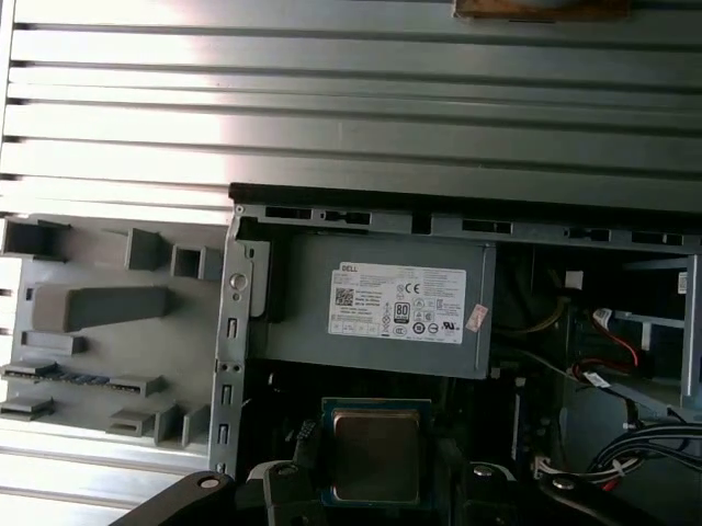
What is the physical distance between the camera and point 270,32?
42.8 cm

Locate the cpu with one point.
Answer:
(376,455)

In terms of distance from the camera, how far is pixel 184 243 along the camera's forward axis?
16.65 inches

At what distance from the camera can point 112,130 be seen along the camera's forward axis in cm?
43.9

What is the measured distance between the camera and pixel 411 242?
10.00 inches

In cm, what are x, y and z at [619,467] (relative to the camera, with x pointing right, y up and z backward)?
(20.3, -14.9, -32.3)

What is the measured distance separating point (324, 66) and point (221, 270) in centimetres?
22.2

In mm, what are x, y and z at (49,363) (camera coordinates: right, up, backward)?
(-297, -94, -427)

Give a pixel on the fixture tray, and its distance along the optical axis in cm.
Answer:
(99,317), 31.9 cm

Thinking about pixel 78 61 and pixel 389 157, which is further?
pixel 78 61

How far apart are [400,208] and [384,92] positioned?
8.64 inches

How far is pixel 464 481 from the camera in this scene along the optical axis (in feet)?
0.349

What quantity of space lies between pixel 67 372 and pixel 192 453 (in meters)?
0.149

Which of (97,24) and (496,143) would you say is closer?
(496,143)

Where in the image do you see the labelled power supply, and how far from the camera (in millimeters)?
(374,300), 255 millimeters

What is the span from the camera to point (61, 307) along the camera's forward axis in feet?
0.925

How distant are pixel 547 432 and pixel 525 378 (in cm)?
5.2

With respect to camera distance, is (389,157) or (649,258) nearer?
(649,258)

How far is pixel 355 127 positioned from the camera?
0.418 meters

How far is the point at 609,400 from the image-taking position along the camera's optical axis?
391 mm
